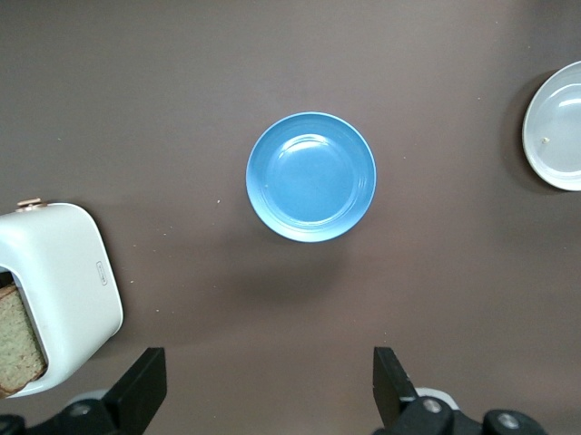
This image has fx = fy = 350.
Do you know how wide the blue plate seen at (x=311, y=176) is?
I'd put it at 7.8 in.
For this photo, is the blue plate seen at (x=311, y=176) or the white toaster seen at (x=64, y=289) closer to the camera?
Should be the white toaster.
